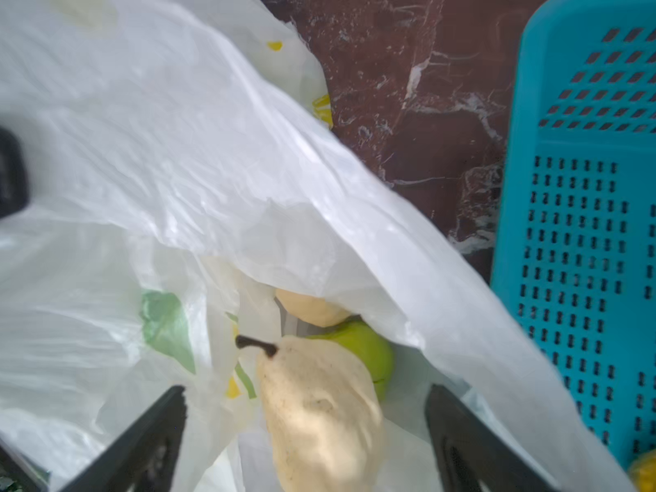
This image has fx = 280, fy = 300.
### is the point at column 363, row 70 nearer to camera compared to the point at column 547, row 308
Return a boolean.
false

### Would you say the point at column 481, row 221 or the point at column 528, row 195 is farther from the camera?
the point at column 481, row 221

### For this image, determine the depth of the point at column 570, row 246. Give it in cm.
about 24.7 centimetres

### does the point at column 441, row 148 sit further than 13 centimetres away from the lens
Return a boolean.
true

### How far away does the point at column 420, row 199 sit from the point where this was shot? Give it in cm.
about 27.3 centimetres

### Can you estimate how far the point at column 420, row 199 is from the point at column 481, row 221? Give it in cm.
about 5.6 centimetres

